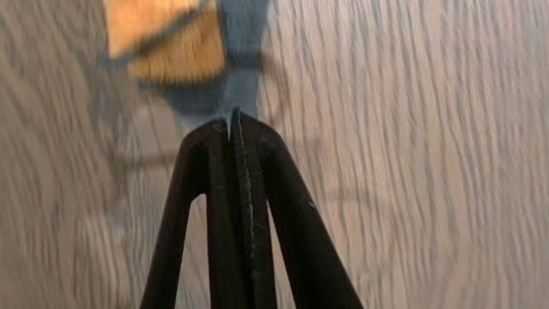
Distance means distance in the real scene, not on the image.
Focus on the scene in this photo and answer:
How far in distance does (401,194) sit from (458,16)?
0.338 feet

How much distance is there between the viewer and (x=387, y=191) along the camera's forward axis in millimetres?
378

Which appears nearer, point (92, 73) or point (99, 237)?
point (92, 73)

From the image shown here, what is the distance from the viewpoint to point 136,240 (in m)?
0.366

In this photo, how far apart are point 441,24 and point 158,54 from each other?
0.486ft

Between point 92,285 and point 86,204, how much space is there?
0.056 meters

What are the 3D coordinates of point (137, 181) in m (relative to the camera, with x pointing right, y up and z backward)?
(-0.079, -0.014, -0.349)

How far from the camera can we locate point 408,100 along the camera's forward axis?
1.174ft

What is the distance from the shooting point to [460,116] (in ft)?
1.202

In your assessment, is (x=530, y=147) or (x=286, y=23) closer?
(x=286, y=23)

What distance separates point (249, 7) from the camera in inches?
12.28

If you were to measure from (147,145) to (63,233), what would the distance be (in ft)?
0.246

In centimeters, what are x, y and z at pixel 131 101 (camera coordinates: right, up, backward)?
(-7.8, 2.9, -33.0)

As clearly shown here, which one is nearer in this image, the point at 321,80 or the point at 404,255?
the point at 321,80

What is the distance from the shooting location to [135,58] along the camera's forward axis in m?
0.299

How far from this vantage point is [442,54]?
1.148 ft

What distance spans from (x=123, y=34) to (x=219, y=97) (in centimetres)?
6.8

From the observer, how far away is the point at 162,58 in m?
0.298

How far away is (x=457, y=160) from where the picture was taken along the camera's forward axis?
1.237ft

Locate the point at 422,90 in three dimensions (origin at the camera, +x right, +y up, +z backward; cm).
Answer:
(7.6, 3.5, -35.6)

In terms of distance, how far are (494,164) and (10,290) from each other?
0.293 m
